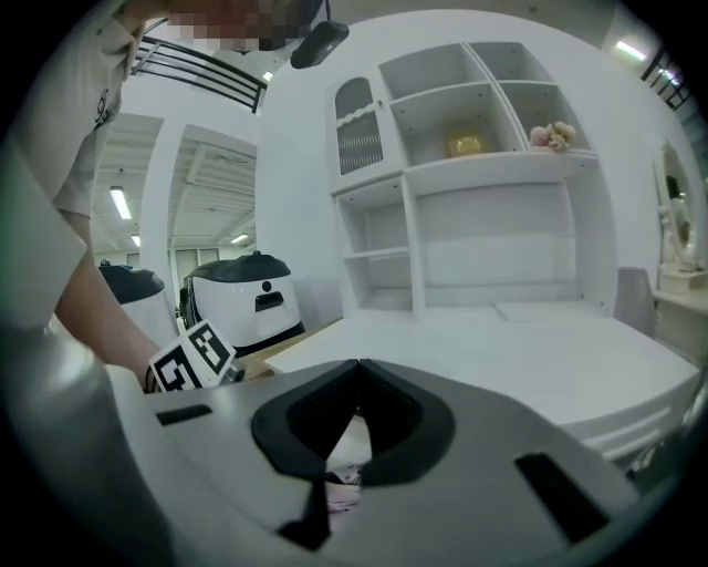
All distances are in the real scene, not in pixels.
Q1. how far point [259, 313] from point [245, 188]
Roughly is fine.
A1. 120 in.

Q2. Note to self: check how much farther point [214, 194] is from the camera than point [342, 164]. Roughly is fine.
A2. 69 in.

Q3. Give me the range from the camera to point [314, 166]. Roughly is fine.
A3. 38 in.

Q4. How far is point [352, 299] from me, looking through this camera? Roughly is fine.
A4. 27 in.

Q5. which one closer to camera, point [410, 196] or point [245, 188]?
A5. Point [410, 196].

Q6. What depth does the camera see point [259, 313] at? Roughly is fine.
A6. 28 in.

Q7. Tell me the distance between point [214, 194] and point [314, 166]. Roughly is fine.
A7. 113 in.

